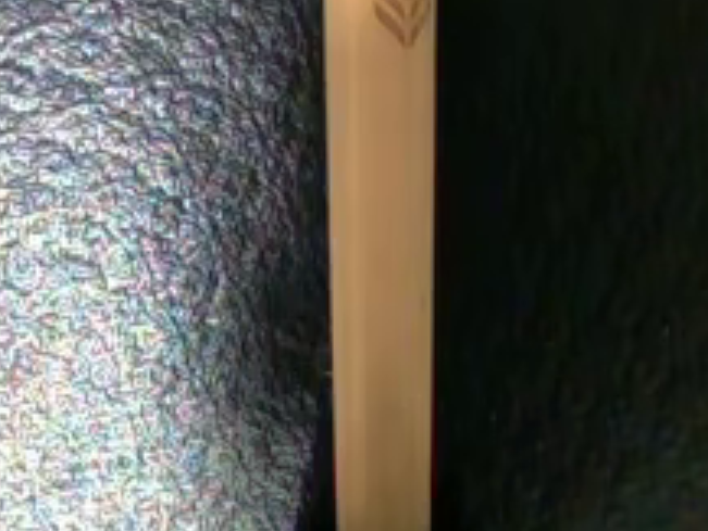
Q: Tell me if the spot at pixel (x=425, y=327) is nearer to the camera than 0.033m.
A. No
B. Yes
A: A
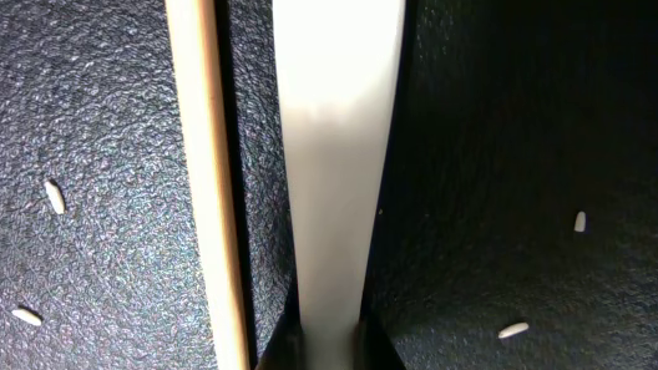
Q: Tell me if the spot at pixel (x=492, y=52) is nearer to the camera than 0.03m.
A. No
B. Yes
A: A
